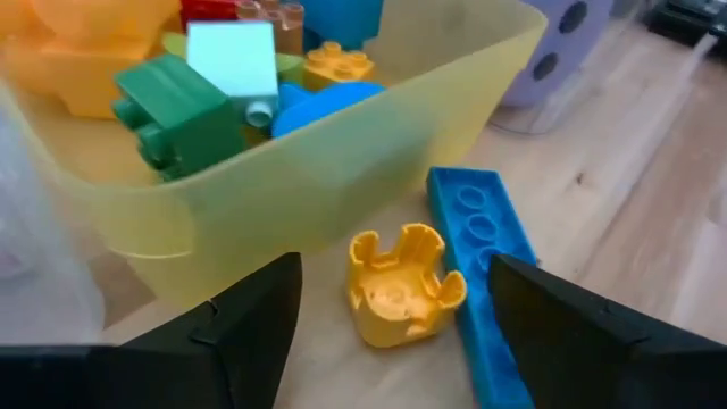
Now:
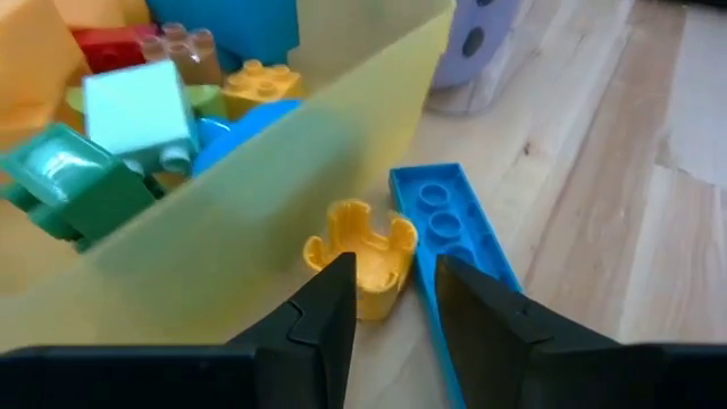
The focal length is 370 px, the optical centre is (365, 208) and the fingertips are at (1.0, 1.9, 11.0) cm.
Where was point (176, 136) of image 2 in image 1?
[266, 93]
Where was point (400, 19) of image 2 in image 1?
[485, 30]
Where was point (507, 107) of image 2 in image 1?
[565, 136]
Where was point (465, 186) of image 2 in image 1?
[502, 195]
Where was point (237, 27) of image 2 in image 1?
[326, 8]
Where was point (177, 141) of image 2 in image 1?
[266, 98]
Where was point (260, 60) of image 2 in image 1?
[340, 43]
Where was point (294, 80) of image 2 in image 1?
[369, 68]
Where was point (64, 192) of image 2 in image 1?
[175, 116]
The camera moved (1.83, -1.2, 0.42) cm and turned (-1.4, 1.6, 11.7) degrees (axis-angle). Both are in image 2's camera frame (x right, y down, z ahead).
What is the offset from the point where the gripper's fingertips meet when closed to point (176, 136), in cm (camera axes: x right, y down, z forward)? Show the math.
In image 1: (266, 93)
Lens distortion: small
Without the rotation = (266, 93) rotated by (1.4, -1.6, -11.7) degrees = (232, 106)
Shift in x = 232 - 176 = 56 px
Pixels from centre = 232 - 365 = -133 px
Depth = (focal length * move right - pixels from centre * move ahead) / shift = (370 * 1.83 - (-133) * 0.42) / 56 = (677.1 - (-55.86)) / 56 = 732.96 / 56 = 13.1 cm
Right of the camera = (x - centre x) * depth / focal length = (176 - 365) * 13.1 / 370 = -6.7 cm
Down from the camera = (y - centre y) * depth / focal length = (136 - 208) * 13.1 / 370 = -2.5 cm
Offset = (right, down, depth) - fingertips = (-6.7, -2.5, 13.1) - (1.0, 1.9, 11.0) = (-7.7, -4.4, 2.1) cm
Between the fingers? no
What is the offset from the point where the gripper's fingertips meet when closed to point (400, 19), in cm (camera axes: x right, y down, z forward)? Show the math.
In image 1: (485, 30)
Lens distortion: small
Without the rotation = (485, 30) rotated by (1.4, -1.6, -11.7) degrees = (436, 0)
Shift in x = 436 - 400 = 36 px
Pixels from centre = 436 - 365 = 71 px
Depth = (focal length * move right - pixels from centre * move ahead) / shift = (370 * 1.83 - 71 * 0.42) / 36 = (677.1 - 29.82) / 36 = 647.28 / 36 = 18.0 cm
Right of the camera = (x - centre x) * depth / focal length = (400 - 365) * 18.0 / 370 = 1.7 cm
Down from the camera = (y - centre y) * depth / focal length = (19 - 208) * 18.0 / 370 = -9.2 cm
Offset = (right, down, depth) - fingertips = (1.7, -9.2, 18.0) - (1.0, 1.9, 11.0) = (0.7, -11.1, 7.0) cm
Between the fingers? no
